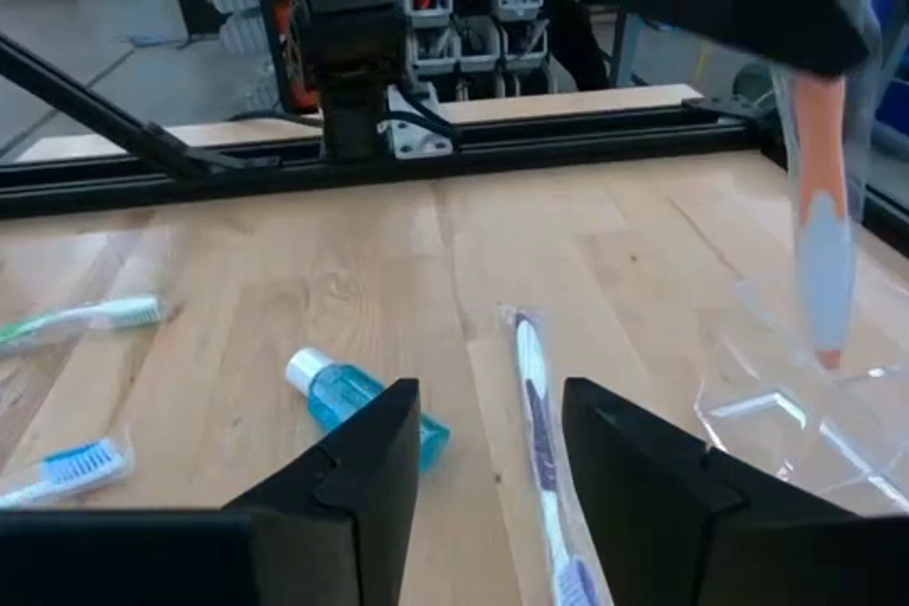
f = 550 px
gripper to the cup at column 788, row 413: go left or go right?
right
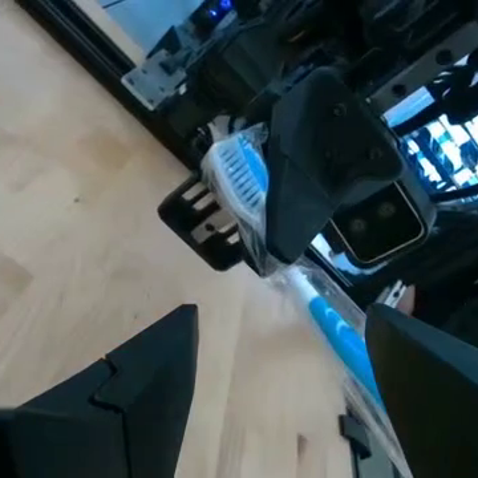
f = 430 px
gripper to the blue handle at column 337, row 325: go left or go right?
right
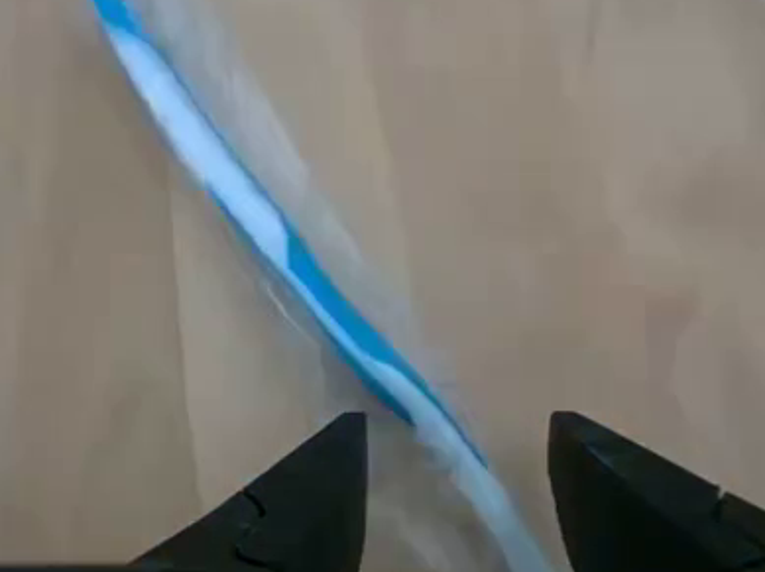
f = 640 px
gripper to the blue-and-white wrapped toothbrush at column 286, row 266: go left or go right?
left
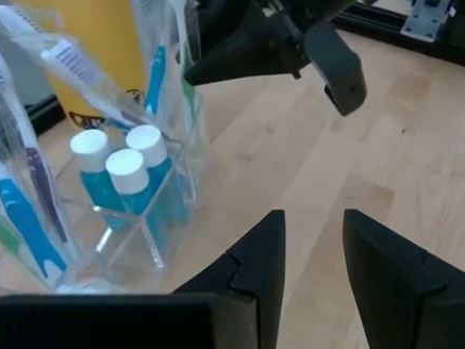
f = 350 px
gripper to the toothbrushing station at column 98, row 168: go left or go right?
left
